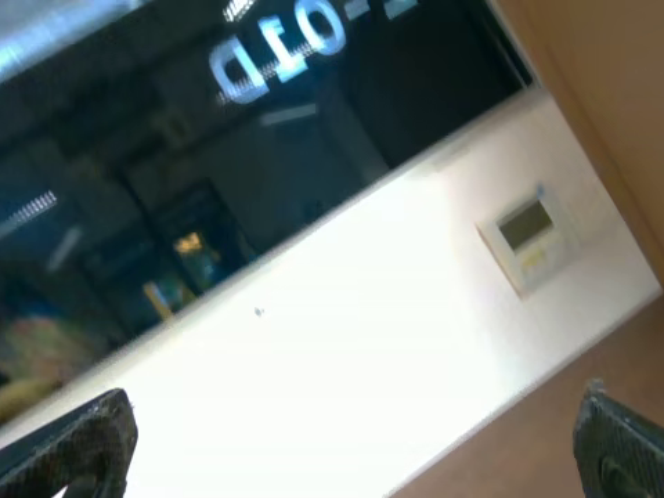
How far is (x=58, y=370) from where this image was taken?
0.68 m

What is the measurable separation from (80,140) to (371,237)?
45.9 cm

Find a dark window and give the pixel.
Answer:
(125, 165)

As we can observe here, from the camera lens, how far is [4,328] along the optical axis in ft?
2.23

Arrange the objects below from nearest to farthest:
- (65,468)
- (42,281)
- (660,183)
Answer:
(65,468) → (660,183) → (42,281)

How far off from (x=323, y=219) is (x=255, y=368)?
24.2 centimetres

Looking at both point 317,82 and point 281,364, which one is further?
point 317,82

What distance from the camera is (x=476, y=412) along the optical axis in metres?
0.68

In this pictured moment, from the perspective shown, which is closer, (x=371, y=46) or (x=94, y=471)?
(x=94, y=471)

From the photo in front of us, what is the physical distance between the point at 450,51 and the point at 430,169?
211 mm

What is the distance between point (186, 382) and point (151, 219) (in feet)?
0.81

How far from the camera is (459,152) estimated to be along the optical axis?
2.225 ft

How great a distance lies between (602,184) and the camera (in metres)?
0.69

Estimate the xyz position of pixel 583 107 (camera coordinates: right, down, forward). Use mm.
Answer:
(386, -218, 666)

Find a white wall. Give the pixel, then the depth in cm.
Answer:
(374, 318), 66.5 cm

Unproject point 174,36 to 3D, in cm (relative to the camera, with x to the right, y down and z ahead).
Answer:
(-23.9, -32.5, 69.5)

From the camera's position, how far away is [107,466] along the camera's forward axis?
0.09 metres

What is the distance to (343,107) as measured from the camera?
71.0 cm

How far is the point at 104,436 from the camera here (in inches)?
3.40

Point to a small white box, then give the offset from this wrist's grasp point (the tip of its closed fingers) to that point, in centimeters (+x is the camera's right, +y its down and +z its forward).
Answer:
[524,227], offset (29.2, -6.8, 58.0)
